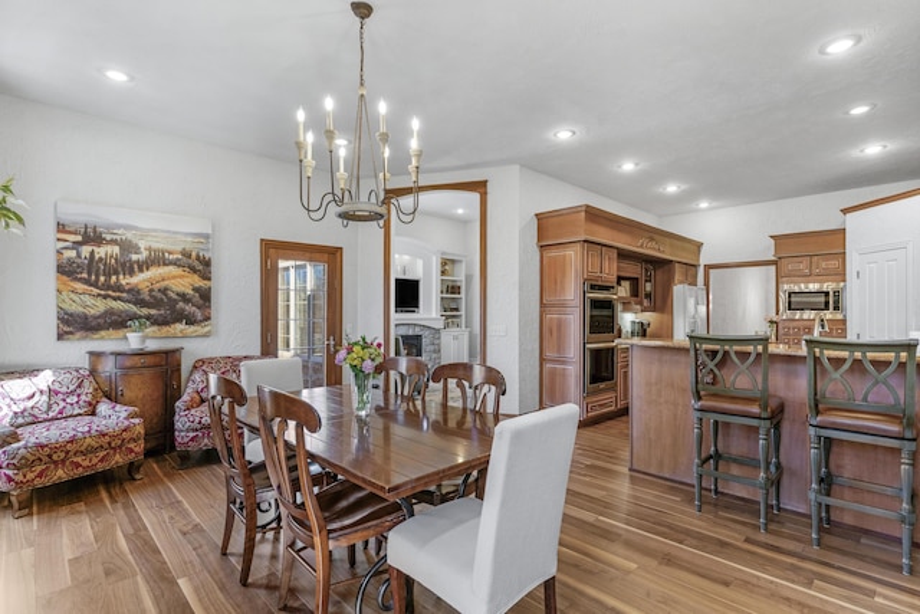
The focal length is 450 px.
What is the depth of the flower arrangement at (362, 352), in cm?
234.2
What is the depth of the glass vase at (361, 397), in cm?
241.0
